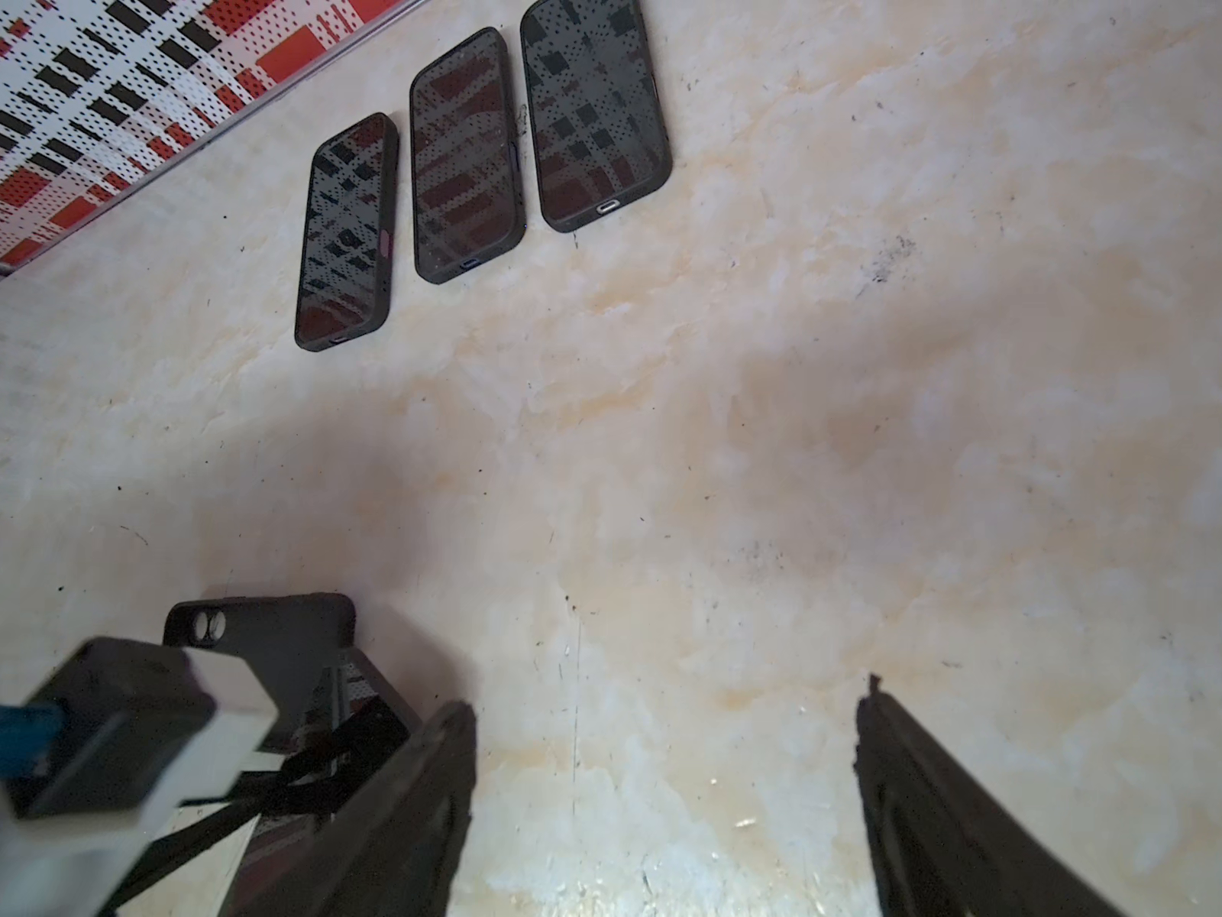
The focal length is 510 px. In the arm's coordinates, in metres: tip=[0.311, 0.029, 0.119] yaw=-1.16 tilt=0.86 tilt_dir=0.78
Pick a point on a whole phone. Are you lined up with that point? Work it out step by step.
Whole phone: at (464, 131)
Where the gripper would land if lowered straight down: (771, 683)
Gap right in the image ≈ -0.161 m
Gap up in the image ≈ 0.285 m
Image right, in the arm's axes = (cos(yaw), sin(yaw)) = (cos(-1.16), sin(-1.16)) = (0.399, -0.917)
Image up, in the arm's axes = (-sin(yaw), cos(yaw)) = (0.917, 0.399)
Move = gap right × image right + gap up × image up = -0.161 × (0.399, -0.917) + 0.285 × (0.917, 0.399) = (0.197, 0.261) m
Goal = tip + move = (0.311, 0.029) + (0.197, 0.261) = (0.508, 0.290) m
Distance to move = √(0.197² + 0.261²) = 0.327 m
Lined up (within 0.02 m)? 0.327 ≥ 0.02, so no
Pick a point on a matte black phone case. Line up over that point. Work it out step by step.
Matte black phone case: at (556, 49)
Where the gripper would land if lowered straight down: (771, 683)
Gap right in the image ≈ -0.095 m
Gap up in the image ≈ 0.311 m
Image right, in the arm's axes = (cos(yaw), sin(yaw)) = (cos(-1.16), sin(-1.16)) = (0.399, -0.917)
Image up, in the arm's axes = (-sin(yaw), cos(yaw)) = (0.917, 0.399)
Move = gap right × image right + gap up × image up = -0.095 × (0.399, -0.917) + 0.311 × (0.917, 0.399) = (0.247, 0.211) m
Goal = tip + move = (0.311, 0.029) + (0.247, 0.211) = (0.558, 0.240) m
Distance to move = √(0.247² + 0.211²) = 0.325 m
Lined up before the move (within 0.02 m)? 0.325 ≥ 0.02, so no
